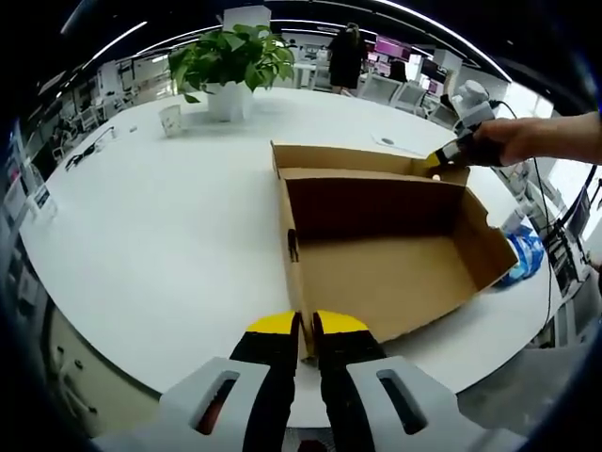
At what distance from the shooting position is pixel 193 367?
132 mm

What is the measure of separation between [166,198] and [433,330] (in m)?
0.435

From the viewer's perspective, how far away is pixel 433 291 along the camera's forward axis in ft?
0.652

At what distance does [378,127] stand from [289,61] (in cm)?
36.3

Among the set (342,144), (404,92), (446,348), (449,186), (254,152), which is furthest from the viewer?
(404,92)

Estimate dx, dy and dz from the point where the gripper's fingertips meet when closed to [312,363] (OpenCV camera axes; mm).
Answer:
(7, 83, 31)

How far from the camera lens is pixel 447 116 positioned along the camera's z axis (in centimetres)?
201.4

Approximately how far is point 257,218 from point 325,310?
5.94 inches

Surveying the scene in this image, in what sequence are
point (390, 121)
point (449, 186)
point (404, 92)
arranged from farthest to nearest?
point (404, 92)
point (390, 121)
point (449, 186)

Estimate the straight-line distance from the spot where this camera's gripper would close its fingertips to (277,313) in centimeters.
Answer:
7.9

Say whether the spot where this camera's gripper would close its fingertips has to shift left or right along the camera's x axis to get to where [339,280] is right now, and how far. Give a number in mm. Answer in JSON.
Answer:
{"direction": "right", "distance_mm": 35}

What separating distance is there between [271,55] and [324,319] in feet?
2.002

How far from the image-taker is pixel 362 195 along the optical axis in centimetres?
20.8

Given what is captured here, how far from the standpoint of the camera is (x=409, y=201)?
0.743 feet

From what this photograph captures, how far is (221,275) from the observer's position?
0.669 feet

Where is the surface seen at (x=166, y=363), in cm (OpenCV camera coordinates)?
(-14.5, 14.3, 12.5)

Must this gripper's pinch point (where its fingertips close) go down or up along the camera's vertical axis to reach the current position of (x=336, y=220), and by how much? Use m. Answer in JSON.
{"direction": "up", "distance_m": 0.054}

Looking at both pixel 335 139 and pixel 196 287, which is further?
pixel 335 139

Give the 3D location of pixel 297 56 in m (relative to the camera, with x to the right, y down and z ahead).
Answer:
(-0.280, -4.391, 3.818)

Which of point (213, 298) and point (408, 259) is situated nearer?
point (213, 298)

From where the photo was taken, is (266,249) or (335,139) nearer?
(266,249)

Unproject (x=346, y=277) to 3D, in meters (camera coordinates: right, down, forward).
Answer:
(0.041, 0.057, 0.205)

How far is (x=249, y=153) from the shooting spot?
14.82 inches

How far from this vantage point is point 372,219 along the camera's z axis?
0.769 feet

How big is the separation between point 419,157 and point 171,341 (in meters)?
0.647

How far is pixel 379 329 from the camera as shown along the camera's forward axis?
16.7 centimetres

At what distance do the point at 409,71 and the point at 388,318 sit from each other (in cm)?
565.4
